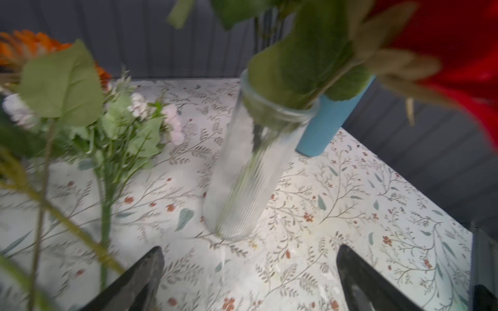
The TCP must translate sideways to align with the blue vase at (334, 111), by 16.9 centimetres right.
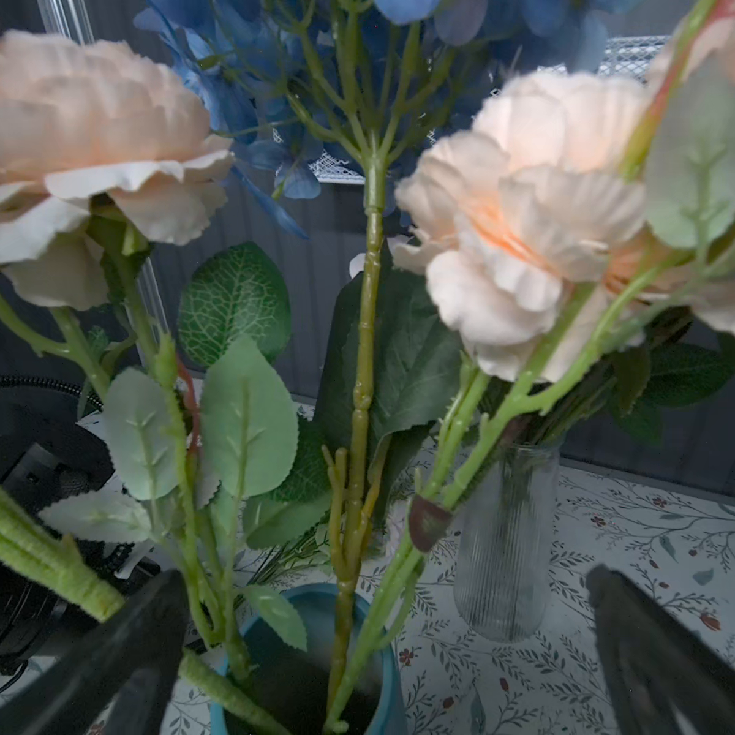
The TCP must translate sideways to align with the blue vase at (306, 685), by 4.3 centimetres left.
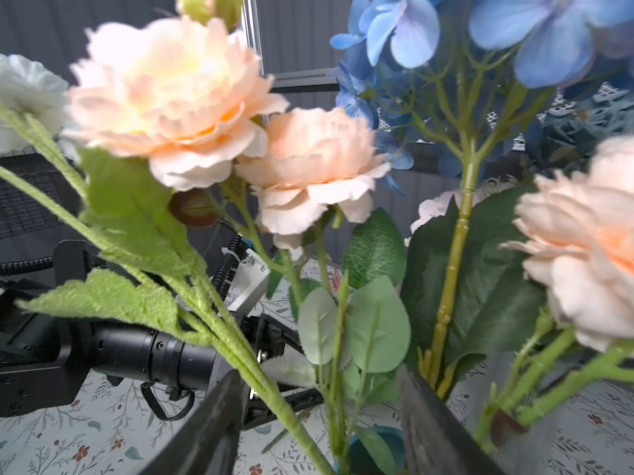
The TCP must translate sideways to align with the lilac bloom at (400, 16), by 3.1 centimetres right.
